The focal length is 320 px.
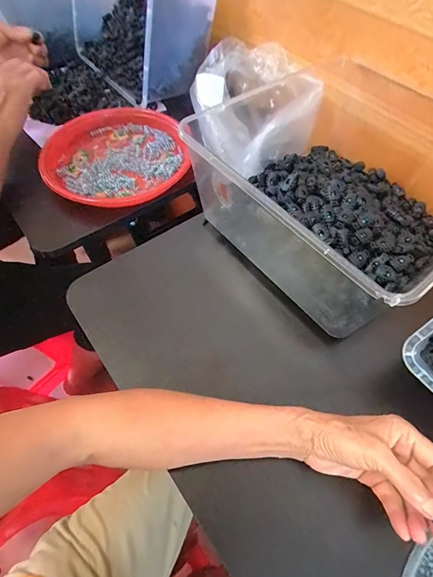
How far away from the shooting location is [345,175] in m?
0.475

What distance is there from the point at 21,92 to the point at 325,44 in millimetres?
516

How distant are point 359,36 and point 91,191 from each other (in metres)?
0.439

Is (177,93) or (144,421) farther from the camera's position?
(177,93)

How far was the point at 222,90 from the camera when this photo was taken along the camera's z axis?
56.7 cm

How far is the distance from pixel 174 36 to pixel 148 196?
30.8cm

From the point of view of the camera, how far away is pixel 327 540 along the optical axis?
0.291m

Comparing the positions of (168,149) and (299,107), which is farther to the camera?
(168,149)

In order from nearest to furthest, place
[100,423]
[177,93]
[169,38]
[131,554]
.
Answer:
1. [100,423]
2. [131,554]
3. [169,38]
4. [177,93]

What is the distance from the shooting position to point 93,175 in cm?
52.4

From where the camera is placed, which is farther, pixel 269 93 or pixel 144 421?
pixel 269 93

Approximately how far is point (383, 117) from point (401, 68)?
6.1 cm

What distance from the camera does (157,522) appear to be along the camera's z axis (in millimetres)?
458

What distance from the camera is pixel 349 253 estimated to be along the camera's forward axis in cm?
36.3

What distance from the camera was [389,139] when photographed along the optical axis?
474 millimetres

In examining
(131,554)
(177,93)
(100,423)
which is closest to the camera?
(100,423)

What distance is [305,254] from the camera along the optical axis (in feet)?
1.197

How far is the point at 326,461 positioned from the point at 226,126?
1.577 ft

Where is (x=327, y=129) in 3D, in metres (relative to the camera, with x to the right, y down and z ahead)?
(0.179, -0.257, 0.524)

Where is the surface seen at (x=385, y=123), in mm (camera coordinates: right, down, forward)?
(244, -238, 467)

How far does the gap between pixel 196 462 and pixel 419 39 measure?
0.540 m

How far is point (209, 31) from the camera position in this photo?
23.49 inches

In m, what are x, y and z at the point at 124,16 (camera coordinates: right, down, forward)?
(-0.197, -0.582, 0.693)
